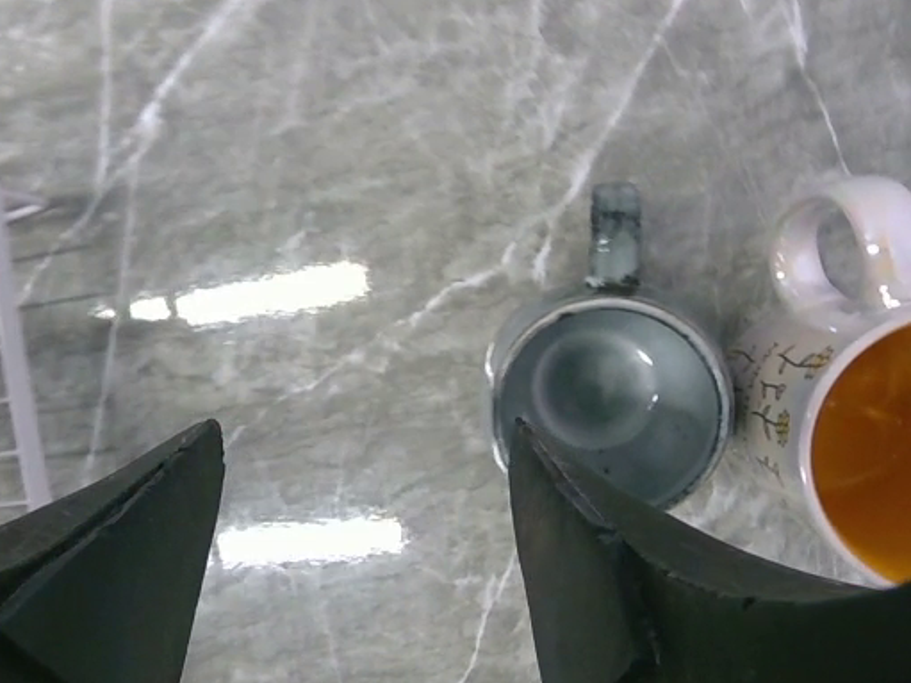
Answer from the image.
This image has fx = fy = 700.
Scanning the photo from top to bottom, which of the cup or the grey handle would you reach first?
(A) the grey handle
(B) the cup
A

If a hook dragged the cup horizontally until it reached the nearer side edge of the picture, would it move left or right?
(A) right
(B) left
A

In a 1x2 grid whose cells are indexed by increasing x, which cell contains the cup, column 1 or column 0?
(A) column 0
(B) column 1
B

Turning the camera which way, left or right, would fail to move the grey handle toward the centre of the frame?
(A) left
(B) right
A

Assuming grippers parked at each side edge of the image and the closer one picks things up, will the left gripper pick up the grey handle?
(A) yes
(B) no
B

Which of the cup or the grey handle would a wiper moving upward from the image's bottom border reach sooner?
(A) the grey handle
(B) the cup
B

